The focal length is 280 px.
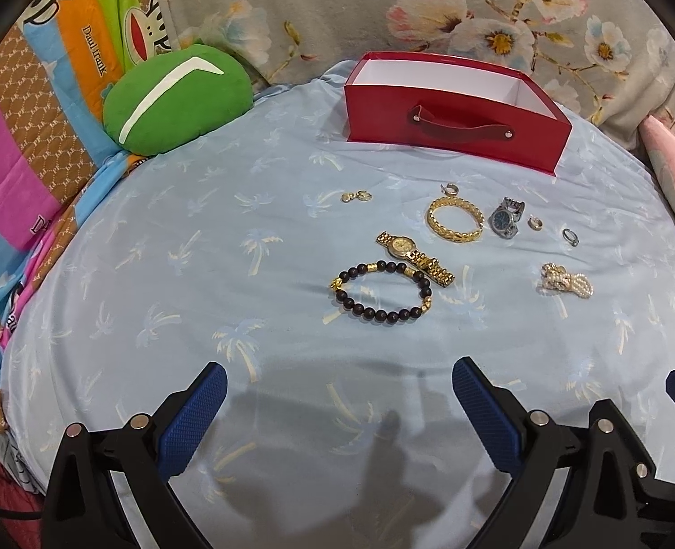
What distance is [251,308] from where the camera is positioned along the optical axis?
20.4 cm

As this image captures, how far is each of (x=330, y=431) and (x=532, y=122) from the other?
0.41m

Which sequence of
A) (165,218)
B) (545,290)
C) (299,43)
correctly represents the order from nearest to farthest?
1. (545,290)
2. (165,218)
3. (299,43)

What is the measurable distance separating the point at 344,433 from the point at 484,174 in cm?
32.6

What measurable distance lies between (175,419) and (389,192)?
274 millimetres

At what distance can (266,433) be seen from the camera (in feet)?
0.48

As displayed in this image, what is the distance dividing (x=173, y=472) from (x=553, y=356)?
231mm

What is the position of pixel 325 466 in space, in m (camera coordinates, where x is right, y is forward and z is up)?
(-0.007, 0.131, -0.110)

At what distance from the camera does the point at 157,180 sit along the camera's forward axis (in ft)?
1.23

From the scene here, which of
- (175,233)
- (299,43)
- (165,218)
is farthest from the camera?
(299,43)

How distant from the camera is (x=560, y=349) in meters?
0.15

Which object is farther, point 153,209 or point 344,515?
point 153,209

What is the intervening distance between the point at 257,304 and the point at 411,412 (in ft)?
0.44

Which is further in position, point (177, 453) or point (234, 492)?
point (234, 492)

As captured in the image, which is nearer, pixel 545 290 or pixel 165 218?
pixel 545 290

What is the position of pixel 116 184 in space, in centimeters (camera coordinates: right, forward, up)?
(-44.9, 40.9, 18.6)

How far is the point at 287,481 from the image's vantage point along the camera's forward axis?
0.13m

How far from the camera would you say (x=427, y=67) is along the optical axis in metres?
0.42

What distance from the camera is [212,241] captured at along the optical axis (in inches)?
10.14

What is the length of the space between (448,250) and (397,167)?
142 mm

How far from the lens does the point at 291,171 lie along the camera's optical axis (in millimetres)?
327

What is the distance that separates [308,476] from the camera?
0.418ft

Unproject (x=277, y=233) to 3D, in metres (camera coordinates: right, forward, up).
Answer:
(-0.057, 0.254, 0.038)
